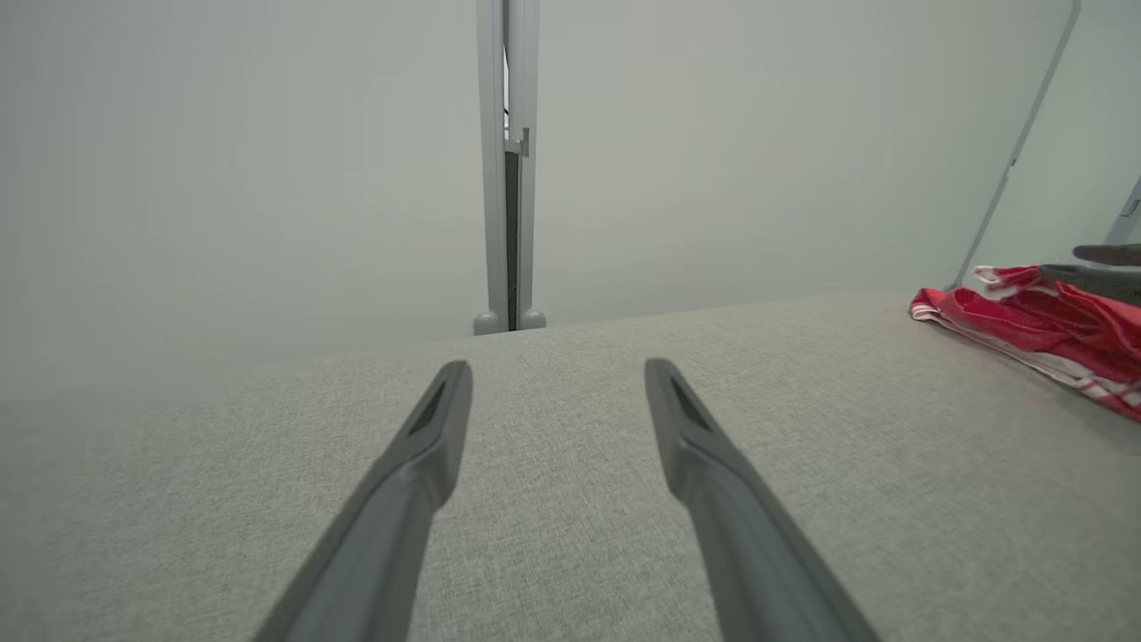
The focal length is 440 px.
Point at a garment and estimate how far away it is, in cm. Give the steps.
Position in the image: (1055, 326)
Endpoints: (1025, 364), (1061, 284)
Span in pixels = √((1061 − 1025)² + (364 − 284)²) = 88 px
Real span ≈ 6.9 cm
Distance = focal length × real span / span in pixels = 440 × 6.9 / 88 = 34.5 cm
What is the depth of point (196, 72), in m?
0.45
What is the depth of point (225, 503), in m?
0.19
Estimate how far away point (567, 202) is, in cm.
65.1
